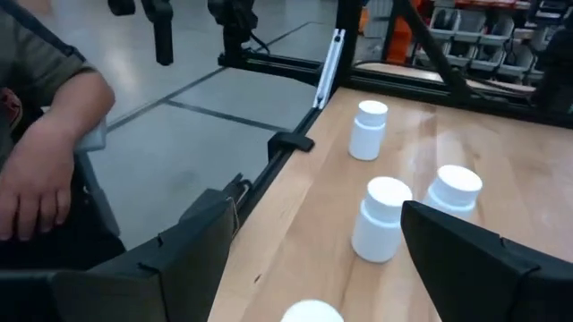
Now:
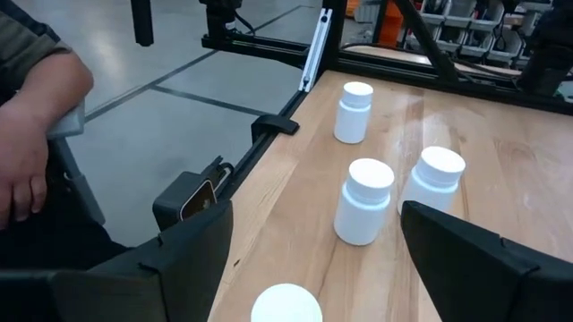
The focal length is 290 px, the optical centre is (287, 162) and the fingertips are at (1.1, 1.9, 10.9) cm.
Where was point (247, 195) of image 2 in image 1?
[266, 211]
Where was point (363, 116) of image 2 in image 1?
[377, 134]
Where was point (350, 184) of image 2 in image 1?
[368, 202]
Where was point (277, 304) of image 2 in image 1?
[302, 320]
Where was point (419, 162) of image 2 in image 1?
[436, 180]
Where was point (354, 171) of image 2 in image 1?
[372, 189]
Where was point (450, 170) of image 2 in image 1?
[468, 189]
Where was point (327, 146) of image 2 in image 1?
[342, 163]
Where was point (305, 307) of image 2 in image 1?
[329, 321]
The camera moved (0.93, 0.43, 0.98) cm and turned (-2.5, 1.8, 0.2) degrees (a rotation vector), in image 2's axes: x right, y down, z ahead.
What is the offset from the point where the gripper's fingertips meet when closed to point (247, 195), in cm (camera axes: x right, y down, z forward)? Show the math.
Match in image 1: (266, 211)
Lens distortion: small
With the camera's turn undone = (266, 211) rotated by (2.5, -1.8, -0.2) degrees = (257, 198)
Shift in x = 257 − 247 = 10 px
Pixels from centre = 257 − 287 = -30 px
Depth = (focal length × move right − pixels from centre × move ahead) ÷ shift = (290 × 0.93 − (-30) × 0.98) ÷ 10 = (269.7 − (-29.4)) ÷ 10 = 299.1 ÷ 10 = 29.9 cm
Right of the camera = (x − centre x) × depth ÷ focal length = (247 − 287) × 29.9 ÷ 290 = -4.1 cm
Down from the camera = (y − centre y) × depth ÷ focal length = (195 − 162) × 29.9 ÷ 290 = 3.4 cm
From the fingertips = (right, down, depth) − fingertips = (-4.1, 3.4, 29.9) − (1.1, 1.9, 10.9) = (-5.2, 1.5, 19.0) cm
Would the fingertips close on that exact spot? no
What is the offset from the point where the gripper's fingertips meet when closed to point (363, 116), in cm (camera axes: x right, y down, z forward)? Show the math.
Match in image 1: (377, 134)
Lens distortion: small
With the camera's turn undone = (377, 134) rotated by (2.5, -1.8, -0.2) degrees = (367, 121)
Shift in y = 121 − 116 = 5 px, too small to triangulate
Depth by eye ≈ 34.9 cm
Right of the camera = (x − centre x) × depth ÷ focal length = (363 − 287) × 34.9 ÷ 290 = 9.1 cm
Down from the camera = (y − centre y) × depth ÷ focal length = (116 − 162) × 34.9 ÷ 290 = -5.5 cm
From the fingertips = (right, down, depth) − fingertips = (9.1, -5.5, 34.9) − (1.1, 1.9, 10.9) = (8.0, -7.4, 24.0) cm
Would the fingertips close on that exact spot? no
